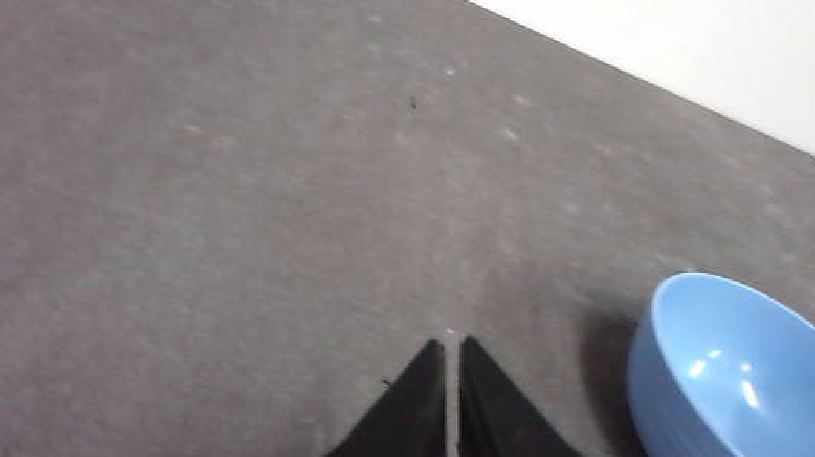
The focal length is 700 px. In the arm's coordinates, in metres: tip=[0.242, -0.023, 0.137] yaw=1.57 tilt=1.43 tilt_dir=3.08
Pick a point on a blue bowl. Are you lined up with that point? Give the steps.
Blue bowl: at (780, 424)
Where the gripper would land if it went straight down: below the picture
Error right in the picture ≈ 0.214 m
Error up in the picture ≈ 0.144 m
Picture right, in the arm's axes = (cos(yaw), sin(yaw)) = (cos(1.57), sin(1.57)) = (0.001, 1.000)
Picture up, in the arm's axes = (-sin(yaw), cos(yaw)) = (-1.000, 0.001)
Move = error right · picture right + error up · picture up = 0.214 · (0.001, 1.000) + 0.144 · (-1.000, 0.001) = (-0.144, 0.214) m
Goal = tip + move = (0.242, -0.023) + (-0.144, 0.214) = (0.098, 0.191) m
Distance to move = √((-0.144)² + 0.214²) = 0.258 m
Lined up (within 0.02 m)? 0.258 ≥ 0.02, so no
